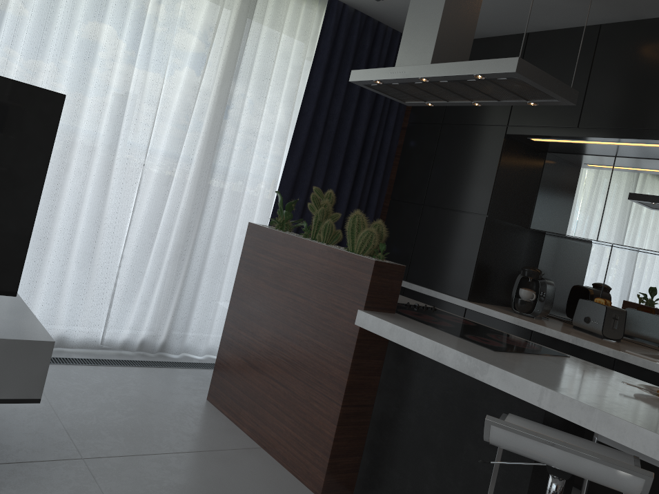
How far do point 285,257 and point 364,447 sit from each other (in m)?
0.92

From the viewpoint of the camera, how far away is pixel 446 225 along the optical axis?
13.7 feet

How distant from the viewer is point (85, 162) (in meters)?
3.39

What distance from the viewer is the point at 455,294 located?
403cm

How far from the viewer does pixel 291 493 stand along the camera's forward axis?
247 cm

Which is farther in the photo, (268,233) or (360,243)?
(268,233)

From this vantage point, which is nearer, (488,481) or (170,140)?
(488,481)

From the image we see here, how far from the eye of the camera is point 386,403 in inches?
99.4

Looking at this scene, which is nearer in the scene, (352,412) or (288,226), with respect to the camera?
(352,412)

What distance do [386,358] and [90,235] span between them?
1.90 m

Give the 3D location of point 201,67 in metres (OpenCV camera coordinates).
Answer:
(-0.78, -1.09, 3.62)

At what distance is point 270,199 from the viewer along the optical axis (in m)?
4.11

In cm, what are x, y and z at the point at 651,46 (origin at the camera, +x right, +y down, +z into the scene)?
(175, -108, 322)

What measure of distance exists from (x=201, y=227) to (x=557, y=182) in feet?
7.84

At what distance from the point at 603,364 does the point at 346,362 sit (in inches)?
61.0

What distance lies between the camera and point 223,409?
3.15m

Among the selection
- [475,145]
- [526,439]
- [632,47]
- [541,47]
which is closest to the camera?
[526,439]

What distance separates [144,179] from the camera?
360cm

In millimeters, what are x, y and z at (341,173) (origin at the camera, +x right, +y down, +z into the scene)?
(91, -540, 4450)

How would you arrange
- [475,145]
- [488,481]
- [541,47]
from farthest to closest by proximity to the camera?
[475,145], [541,47], [488,481]

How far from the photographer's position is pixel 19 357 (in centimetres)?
193

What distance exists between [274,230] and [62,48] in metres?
1.52

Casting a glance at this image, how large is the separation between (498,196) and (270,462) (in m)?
2.23
